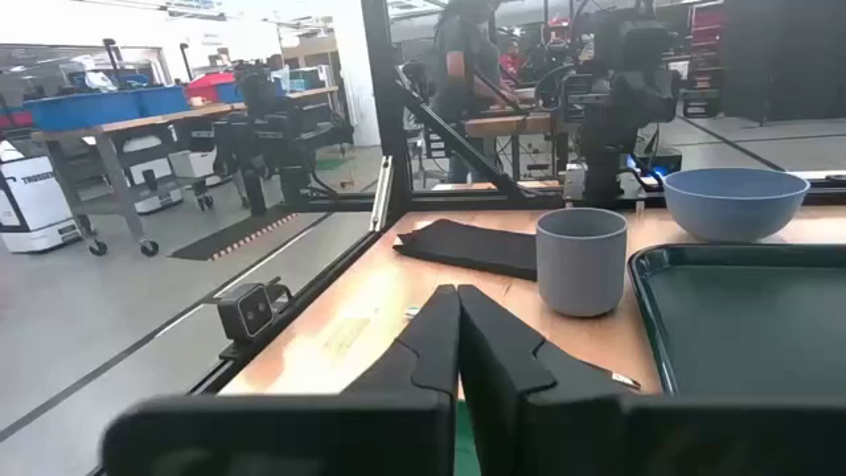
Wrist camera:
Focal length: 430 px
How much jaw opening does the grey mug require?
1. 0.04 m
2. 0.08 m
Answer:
2
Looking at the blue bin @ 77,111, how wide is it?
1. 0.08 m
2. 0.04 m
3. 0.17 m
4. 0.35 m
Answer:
3
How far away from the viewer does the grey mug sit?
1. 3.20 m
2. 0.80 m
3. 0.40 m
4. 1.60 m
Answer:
3
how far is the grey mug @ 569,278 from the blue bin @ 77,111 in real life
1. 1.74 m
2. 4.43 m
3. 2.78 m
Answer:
3
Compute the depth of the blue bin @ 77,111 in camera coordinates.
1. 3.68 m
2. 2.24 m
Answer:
2
